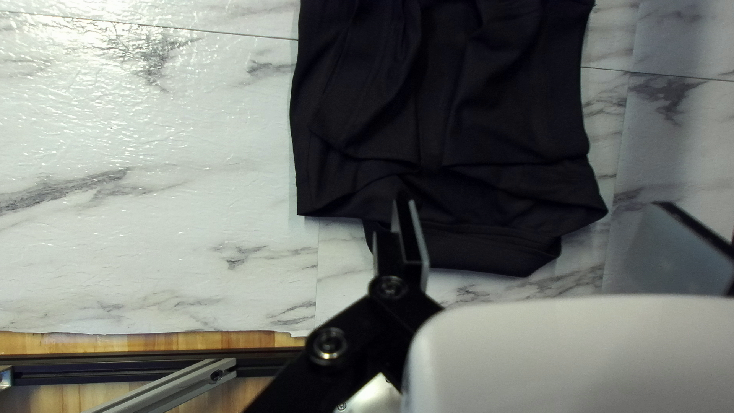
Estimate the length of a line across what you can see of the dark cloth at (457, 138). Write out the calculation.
Actual span ~ 27.7 cm
Edge pixels: (292, 138), (587, 138)
Apparent span = 587 - 292 = 295 px
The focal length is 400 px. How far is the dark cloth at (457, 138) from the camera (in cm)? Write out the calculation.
Depth = focal length * actual span / apparent span = 400 * 27.7 / 295 = 37.6 cm
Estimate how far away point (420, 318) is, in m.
0.094
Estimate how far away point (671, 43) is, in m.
0.410
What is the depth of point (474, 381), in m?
0.067
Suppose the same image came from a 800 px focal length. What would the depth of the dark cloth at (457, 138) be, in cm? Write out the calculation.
Depth = focal length * actual span / apparent span = 800 * 27.7 / 295 = 75.1 cm
